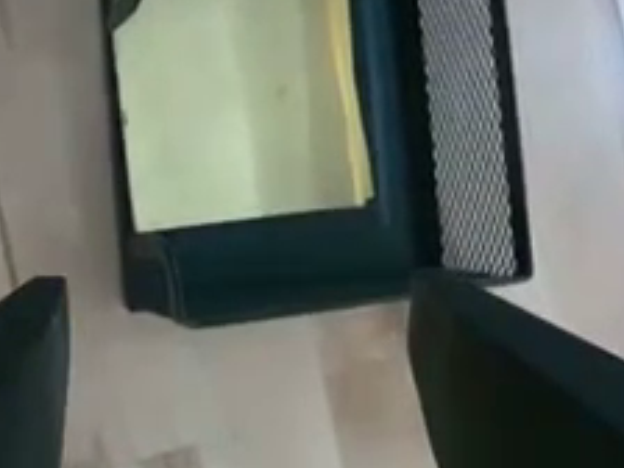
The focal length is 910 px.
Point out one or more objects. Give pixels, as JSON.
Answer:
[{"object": "black mesh organizer", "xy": [472, 115]}]

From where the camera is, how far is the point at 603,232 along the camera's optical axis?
0.336 metres

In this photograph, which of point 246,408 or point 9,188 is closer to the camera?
point 9,188

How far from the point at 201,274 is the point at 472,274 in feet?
0.260

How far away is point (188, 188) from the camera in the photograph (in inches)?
10.56

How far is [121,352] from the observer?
0.264 metres

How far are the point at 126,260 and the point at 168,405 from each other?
45mm

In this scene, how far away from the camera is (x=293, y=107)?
0.281m

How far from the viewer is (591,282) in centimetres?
33.4

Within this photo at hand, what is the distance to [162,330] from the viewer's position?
0.885ft

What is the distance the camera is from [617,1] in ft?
1.112

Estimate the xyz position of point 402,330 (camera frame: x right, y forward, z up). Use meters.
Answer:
(0.028, 0.303, -0.030)

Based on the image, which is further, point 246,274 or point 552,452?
point 246,274

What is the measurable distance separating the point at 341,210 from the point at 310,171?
16 mm

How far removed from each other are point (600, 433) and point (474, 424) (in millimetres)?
21

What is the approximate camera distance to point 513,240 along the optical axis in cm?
26.3

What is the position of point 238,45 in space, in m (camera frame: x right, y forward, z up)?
(-0.023, 0.274, 0.057)

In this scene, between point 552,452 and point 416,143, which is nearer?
point 552,452
